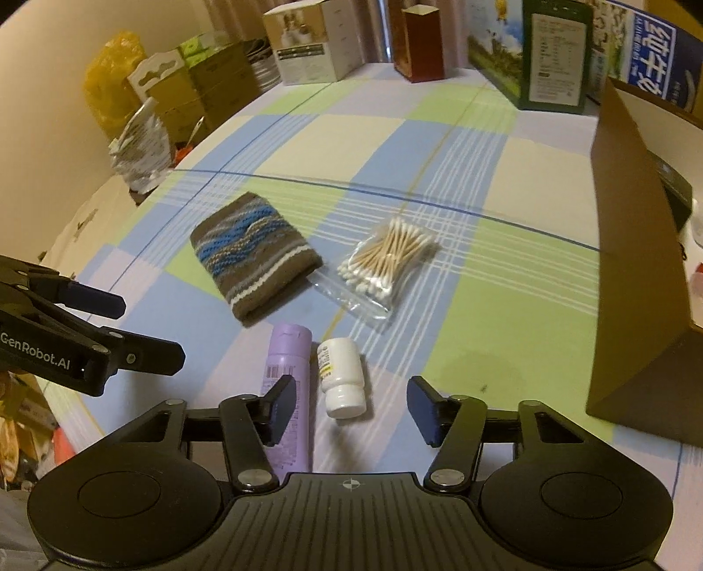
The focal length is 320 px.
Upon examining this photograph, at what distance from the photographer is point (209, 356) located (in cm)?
24.9

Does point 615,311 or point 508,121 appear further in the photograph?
point 508,121

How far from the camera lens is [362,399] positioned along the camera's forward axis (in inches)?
7.59

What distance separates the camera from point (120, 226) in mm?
413

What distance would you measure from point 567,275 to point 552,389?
0.343ft

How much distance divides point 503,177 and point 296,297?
0.250 meters

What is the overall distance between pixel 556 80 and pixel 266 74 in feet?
4.385

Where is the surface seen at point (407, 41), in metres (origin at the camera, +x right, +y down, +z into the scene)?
(0.097, -0.443, 0.416)

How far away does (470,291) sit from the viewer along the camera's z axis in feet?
0.792

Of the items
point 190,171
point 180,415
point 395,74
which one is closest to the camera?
point 180,415

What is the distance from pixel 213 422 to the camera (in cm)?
8.4

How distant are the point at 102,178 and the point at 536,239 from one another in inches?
74.12

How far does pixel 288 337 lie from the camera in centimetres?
21.4

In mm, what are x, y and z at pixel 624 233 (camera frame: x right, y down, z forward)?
(199, -52, 173)

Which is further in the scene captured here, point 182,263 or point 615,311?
point 182,263

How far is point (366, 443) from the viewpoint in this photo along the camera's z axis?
0.630ft

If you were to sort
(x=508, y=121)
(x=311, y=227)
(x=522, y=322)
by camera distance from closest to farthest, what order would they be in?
(x=522, y=322) → (x=311, y=227) → (x=508, y=121)

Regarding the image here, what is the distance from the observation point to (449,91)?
45.1cm

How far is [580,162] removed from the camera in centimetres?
30.5

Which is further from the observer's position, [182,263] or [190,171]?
[190,171]

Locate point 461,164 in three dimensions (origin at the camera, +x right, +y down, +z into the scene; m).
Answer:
(0.126, -0.158, 0.331)

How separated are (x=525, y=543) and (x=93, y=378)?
0.137 m

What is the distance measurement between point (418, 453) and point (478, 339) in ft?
0.293
